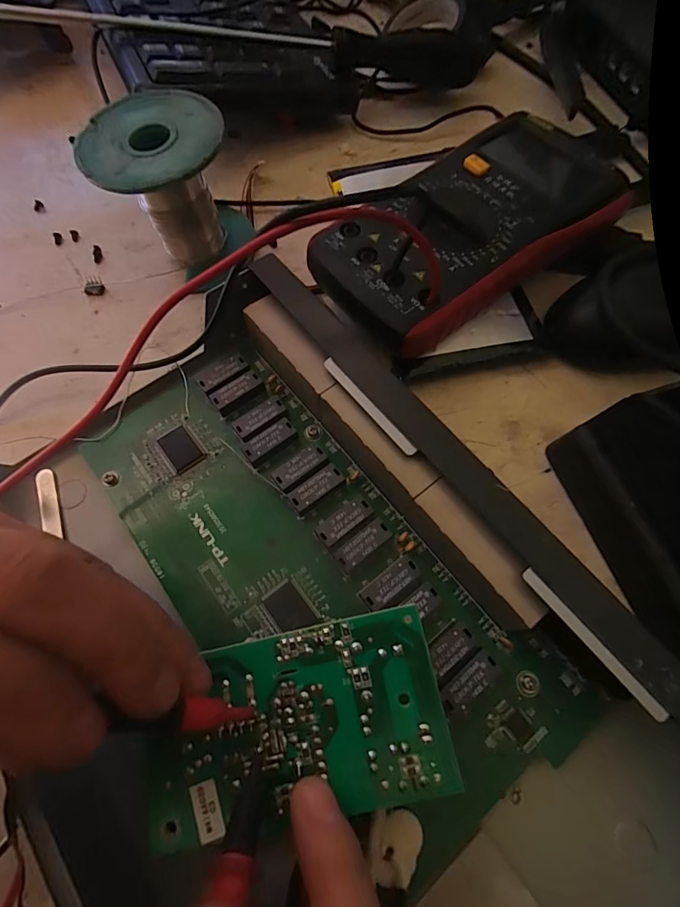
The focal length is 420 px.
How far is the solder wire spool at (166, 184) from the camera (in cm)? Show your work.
Endpoints: (110, 103), (247, 241)
Real size: about 10.4 cm
Size in pixels = sqrt((247 - 110)^2 + (241 - 103)^2) = 194 px
Depth = focal length * real size / size in pixels = 420 * 10.4 / 194 = 22.5 cm
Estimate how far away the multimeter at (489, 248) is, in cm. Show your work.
Endpoints: (347, 312), (586, 143)
Real size: about 15.7 cm
Size in pixels = sqrt((586 - 347)^2 + (312 - 143)^2) = 293 px
Depth = focal length * real size / size in pixels = 420 * 15.7 / 293 = 22.5 cm
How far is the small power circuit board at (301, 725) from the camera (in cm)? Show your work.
Endpoints: (147, 783), (447, 719)
Real size: about 9.4 cm
Size in pixels = sqrt((447 - 147)^2 + (783 - 719)^2) = 307 px
Depth = focal length * real size / size in pixels = 420 * 9.4 / 307 = 12.9 cm
